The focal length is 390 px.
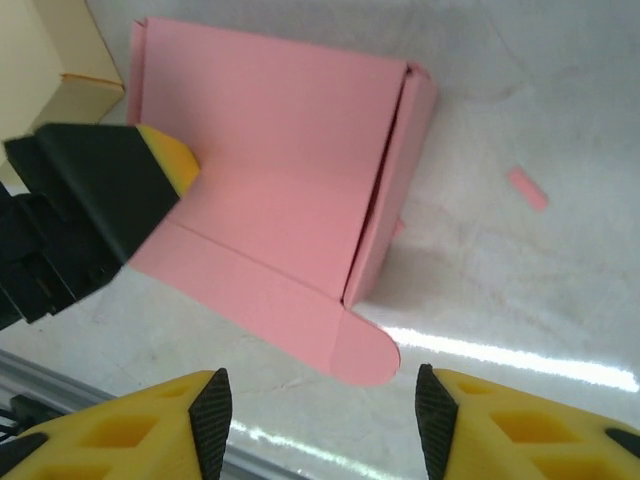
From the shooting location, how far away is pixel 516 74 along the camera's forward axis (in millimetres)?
163

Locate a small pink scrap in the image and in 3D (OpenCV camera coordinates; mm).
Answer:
[527,189], at (92, -23, 170)

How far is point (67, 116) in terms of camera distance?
27.6 cm

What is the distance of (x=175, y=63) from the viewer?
0.19 m

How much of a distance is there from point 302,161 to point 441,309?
102mm

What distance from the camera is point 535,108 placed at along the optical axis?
0.534ft

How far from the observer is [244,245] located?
0.650 ft

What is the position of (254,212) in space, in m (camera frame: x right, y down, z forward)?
(-0.029, -0.014, 0.191)

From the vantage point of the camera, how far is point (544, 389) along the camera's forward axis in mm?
182

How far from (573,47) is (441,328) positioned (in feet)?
0.44

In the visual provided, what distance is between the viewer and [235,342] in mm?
272

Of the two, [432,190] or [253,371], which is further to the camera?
[253,371]

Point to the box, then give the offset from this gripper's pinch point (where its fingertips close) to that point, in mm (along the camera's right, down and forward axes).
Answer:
(281, 170), offset (-17, -67, 86)

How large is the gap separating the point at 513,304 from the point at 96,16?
1.065 ft

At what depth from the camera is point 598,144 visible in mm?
155

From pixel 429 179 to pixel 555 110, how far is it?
5.8 centimetres

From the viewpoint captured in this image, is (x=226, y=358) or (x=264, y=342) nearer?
(x=264, y=342)

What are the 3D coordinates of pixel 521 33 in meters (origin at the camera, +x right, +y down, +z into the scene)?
(0.085, -0.085, 0.160)

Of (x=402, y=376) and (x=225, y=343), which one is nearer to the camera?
(x=402, y=376)
